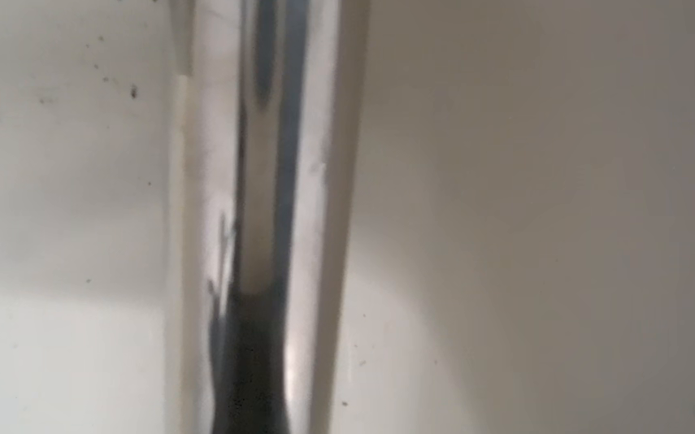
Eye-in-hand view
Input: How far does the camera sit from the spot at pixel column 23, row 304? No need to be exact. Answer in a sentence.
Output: It's roughly 11 centimetres from the lens.
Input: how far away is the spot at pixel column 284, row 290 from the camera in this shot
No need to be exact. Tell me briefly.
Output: 7 centimetres.
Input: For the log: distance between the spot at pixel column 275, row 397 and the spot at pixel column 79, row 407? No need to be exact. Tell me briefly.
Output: Roughly 8 centimetres.
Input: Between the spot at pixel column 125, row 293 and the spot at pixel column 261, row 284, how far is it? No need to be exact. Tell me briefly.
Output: Straight line: 6 centimetres.
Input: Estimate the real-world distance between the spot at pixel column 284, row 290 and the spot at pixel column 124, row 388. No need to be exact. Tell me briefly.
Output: Looks like 7 centimetres.
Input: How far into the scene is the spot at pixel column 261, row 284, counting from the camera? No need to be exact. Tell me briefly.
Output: Around 7 centimetres.
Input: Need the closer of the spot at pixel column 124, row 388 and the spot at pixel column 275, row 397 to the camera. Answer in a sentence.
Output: The nearer one is the spot at pixel column 275, row 397.
